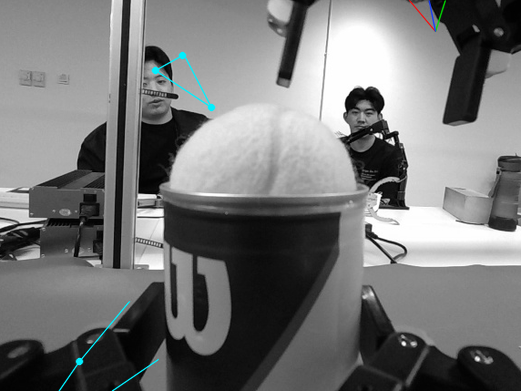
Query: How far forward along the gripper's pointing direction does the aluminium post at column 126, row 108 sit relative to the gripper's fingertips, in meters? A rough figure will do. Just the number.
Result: 0.33
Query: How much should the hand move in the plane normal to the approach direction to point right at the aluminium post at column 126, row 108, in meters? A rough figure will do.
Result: 0.21 left, 0.13 up
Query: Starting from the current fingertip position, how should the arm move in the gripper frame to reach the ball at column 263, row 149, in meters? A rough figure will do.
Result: 0.00 right, 0.07 up, 0.06 back
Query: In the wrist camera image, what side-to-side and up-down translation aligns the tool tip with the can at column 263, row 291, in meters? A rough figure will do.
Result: 0.00 right, 0.04 up
